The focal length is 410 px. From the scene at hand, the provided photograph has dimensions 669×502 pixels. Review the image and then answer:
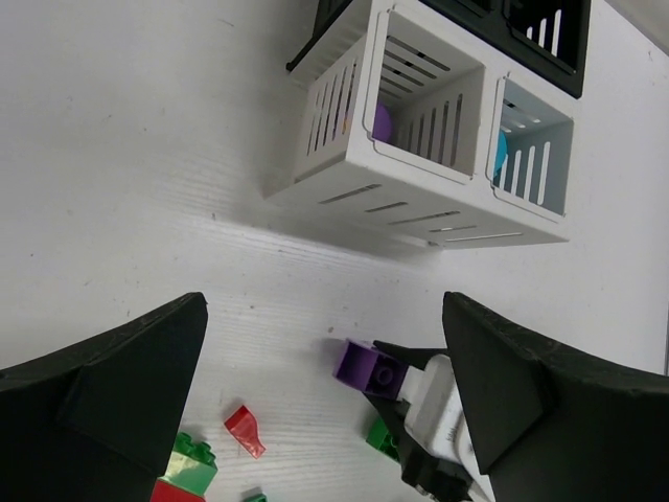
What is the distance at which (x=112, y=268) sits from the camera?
26.7 cm

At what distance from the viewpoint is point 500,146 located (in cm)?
31.4

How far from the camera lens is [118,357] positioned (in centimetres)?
9.1

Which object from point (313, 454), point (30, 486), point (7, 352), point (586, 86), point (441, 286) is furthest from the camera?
point (586, 86)

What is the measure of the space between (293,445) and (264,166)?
0.221 m

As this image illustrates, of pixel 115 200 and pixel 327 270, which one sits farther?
pixel 327 270

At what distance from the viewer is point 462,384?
0.408 feet

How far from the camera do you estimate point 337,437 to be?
1.122ft

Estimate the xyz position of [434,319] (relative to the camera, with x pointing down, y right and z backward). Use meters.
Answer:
(0.060, 0.093, -0.395)

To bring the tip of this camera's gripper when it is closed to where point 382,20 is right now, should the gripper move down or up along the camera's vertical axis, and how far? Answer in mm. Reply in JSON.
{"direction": "up", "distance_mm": 142}

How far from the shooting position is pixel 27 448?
0.064 meters

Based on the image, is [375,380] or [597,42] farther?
[597,42]

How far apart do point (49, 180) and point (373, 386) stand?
0.852 ft

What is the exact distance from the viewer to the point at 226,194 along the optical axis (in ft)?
0.997

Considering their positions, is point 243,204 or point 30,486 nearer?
point 30,486

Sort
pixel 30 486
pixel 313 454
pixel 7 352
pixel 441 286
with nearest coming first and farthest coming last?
pixel 30 486
pixel 7 352
pixel 313 454
pixel 441 286

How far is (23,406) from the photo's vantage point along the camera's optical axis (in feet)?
0.209

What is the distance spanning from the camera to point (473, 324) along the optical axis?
115 mm

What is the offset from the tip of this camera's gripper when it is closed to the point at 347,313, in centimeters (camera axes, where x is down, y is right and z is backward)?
(3.2, 1.4, -20.1)

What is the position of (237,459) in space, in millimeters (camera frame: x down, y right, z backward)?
(151, -74, -303)

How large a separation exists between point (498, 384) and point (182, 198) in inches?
9.96

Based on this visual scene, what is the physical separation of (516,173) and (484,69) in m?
0.106

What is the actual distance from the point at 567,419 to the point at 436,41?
23.0 cm

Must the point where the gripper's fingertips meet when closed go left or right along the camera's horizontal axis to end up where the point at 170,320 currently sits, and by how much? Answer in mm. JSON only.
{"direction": "left", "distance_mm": 43}

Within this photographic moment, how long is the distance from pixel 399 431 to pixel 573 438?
222mm

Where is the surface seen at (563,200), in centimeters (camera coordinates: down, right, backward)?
(-4.0, 16.2, -29.0)

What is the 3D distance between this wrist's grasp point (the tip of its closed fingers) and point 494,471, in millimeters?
76
